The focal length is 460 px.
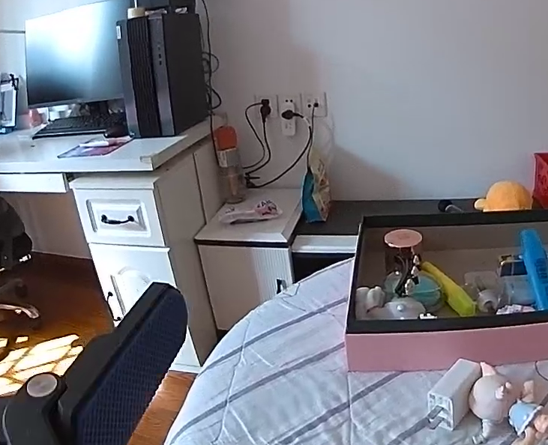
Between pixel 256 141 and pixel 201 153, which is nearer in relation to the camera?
pixel 201 153

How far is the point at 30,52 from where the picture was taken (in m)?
1.621

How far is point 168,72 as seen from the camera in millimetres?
1314

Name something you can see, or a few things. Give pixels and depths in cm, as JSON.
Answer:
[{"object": "desk", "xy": [22, 158], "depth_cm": 138.5}, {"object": "pink box", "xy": [460, 346], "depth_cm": 38.9}, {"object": "pink pig figurine", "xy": [501, 406], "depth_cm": 31.1}, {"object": "blue bar", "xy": [539, 279], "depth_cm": 41.5}, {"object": "white charger", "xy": [449, 406], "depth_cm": 32.7}]

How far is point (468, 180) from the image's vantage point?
1.537 metres

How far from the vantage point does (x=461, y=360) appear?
1.187ft

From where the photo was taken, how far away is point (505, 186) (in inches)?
49.59

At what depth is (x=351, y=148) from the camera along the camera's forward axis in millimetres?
1598

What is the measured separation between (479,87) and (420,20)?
30.7 cm

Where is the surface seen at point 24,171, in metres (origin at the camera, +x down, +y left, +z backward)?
(-0.126, 0.810, -1.323)

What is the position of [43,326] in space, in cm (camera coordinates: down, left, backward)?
(47.0, 100.9, -179.3)

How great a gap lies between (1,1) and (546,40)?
93.73 inches

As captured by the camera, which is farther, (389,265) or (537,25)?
(537,25)

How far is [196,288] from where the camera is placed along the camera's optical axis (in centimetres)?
145.2

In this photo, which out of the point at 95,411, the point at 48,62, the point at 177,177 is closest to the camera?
the point at 95,411

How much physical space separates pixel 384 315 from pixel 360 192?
4.109 feet

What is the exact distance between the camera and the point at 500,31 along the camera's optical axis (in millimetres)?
1312

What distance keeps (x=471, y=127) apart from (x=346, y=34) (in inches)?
21.37
